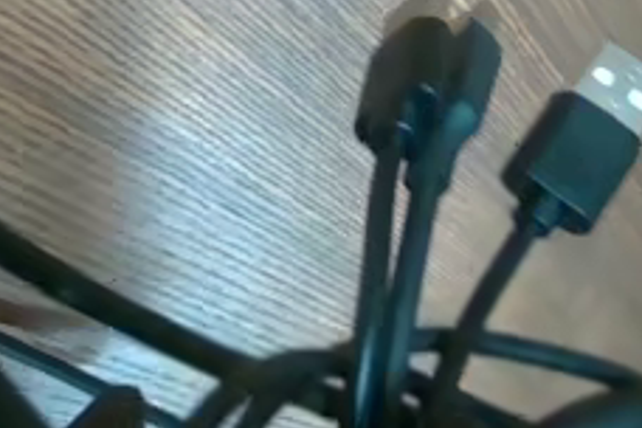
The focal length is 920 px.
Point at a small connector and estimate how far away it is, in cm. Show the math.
Location: (570, 164)
Edges: (542, 116), (626, 173)
Apparent size = √((626 - 542)² + (173 - 116)²) = 102 px
Real size ≈ 1.7 cm
Depth = focal length × real size / apparent size = 920 × 1.7 / 102 = 15.3 cm
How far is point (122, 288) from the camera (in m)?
0.21
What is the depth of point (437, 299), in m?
0.31
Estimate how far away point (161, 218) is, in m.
0.22
